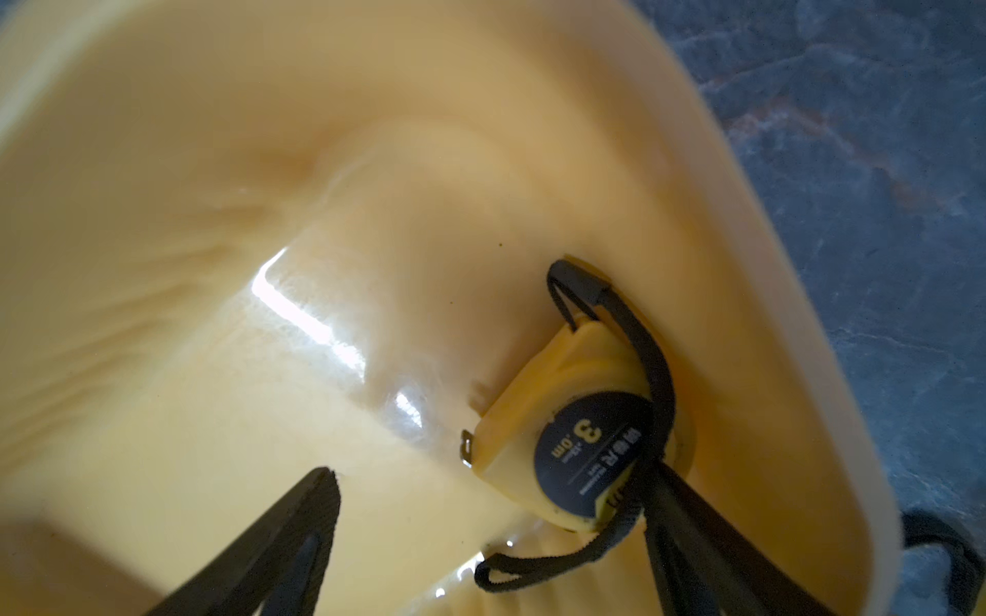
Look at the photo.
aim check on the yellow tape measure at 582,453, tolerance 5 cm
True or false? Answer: True
